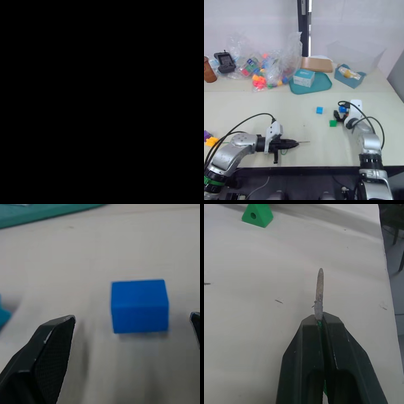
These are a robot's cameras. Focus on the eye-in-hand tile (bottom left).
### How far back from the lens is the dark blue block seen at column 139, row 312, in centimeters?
8.8 cm

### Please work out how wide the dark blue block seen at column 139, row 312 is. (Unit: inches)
1.2 in

